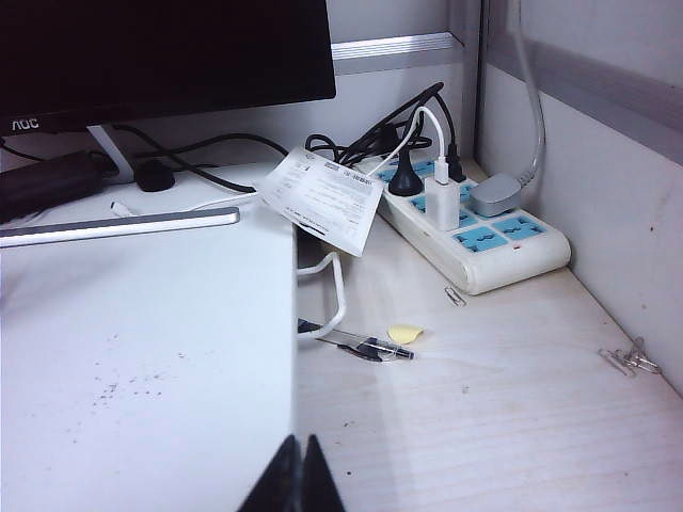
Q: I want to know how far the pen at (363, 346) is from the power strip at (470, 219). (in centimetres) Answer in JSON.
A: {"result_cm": 17.1}
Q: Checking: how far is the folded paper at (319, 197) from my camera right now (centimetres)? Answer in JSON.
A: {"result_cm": 44.8}
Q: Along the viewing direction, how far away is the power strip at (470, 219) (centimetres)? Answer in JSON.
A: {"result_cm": 45.2}
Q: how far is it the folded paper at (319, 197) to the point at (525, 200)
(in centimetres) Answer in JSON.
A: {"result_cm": 21.6}
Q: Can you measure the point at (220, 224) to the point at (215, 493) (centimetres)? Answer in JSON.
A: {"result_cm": 26.2}
